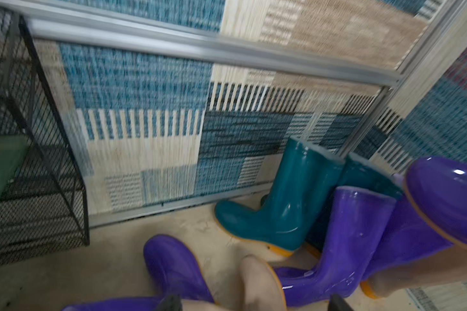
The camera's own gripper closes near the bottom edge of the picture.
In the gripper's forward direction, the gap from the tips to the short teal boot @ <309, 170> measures thirty-eight centimetres.
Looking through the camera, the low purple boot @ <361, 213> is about forty-six centimetres away.
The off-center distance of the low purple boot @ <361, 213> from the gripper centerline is twenty-three centimetres right.
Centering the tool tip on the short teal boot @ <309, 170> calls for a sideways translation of twelve centimetres right.
